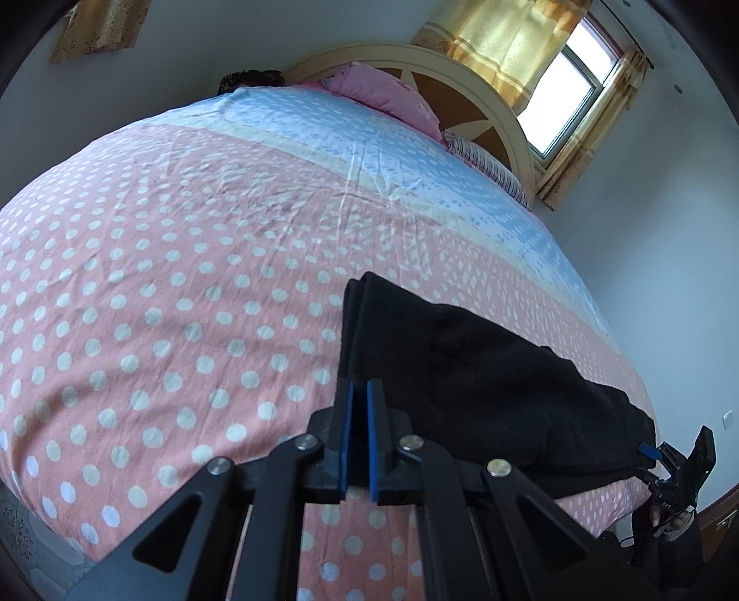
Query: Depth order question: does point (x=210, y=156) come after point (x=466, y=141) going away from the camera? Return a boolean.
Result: false
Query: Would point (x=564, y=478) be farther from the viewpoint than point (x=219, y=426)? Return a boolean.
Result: true
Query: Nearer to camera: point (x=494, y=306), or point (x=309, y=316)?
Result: point (x=309, y=316)
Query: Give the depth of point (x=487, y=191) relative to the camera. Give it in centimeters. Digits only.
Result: 92.9
